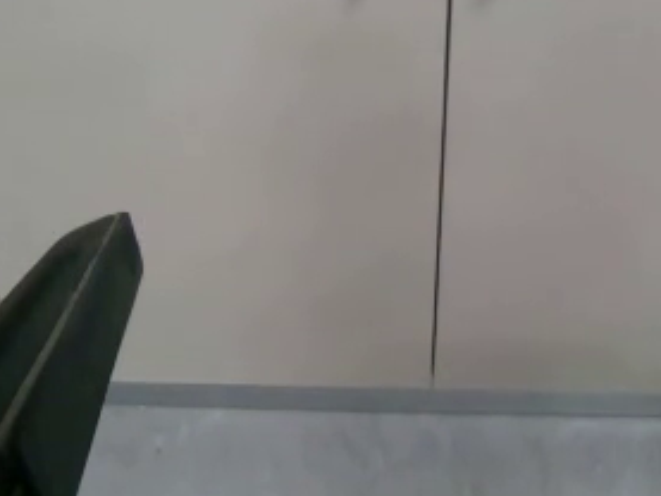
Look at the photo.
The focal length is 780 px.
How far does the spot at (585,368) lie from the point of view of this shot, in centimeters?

Approximately 68.9 centimeters.

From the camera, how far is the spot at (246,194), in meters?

Approximately 0.581 meters.

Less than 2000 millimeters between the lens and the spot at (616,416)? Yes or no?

Yes.

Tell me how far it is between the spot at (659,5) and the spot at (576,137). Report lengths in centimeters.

Approximately 10.1 centimeters.

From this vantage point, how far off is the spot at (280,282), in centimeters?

Approximately 64.2 centimeters.

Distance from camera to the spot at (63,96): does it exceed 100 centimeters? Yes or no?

No.

